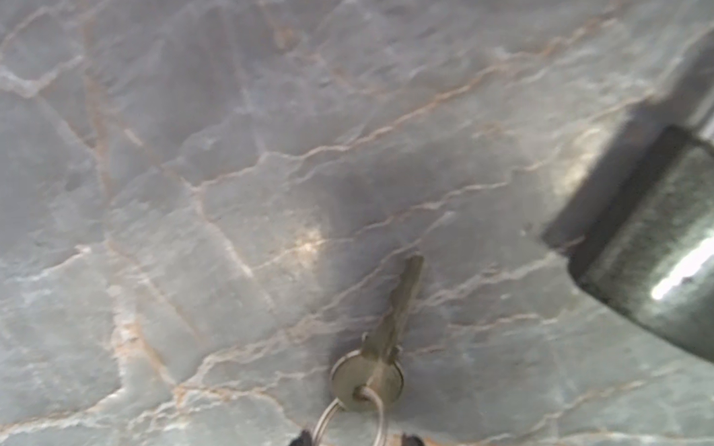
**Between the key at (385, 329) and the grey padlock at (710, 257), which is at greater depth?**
The key.

